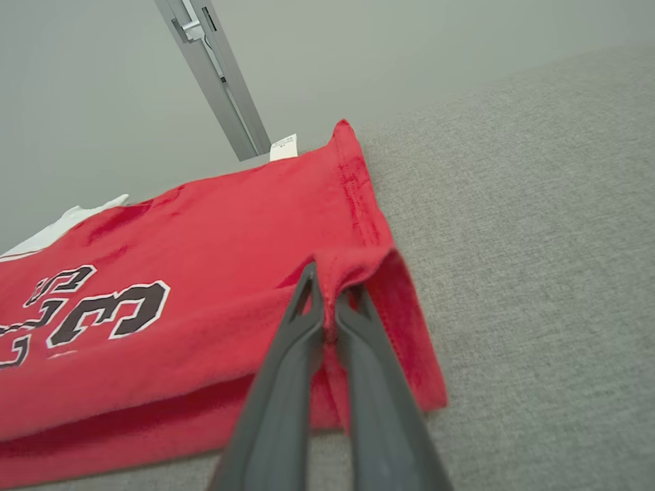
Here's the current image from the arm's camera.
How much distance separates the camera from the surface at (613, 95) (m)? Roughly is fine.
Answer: Its depth is about 0.25 metres.
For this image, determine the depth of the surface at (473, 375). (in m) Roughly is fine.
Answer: Maybe 0.13 metres.
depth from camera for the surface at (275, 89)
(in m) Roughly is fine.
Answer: 0.59 metres, roughly.
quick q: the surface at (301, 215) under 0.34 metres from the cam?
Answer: yes
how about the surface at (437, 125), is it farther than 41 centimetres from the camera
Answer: no
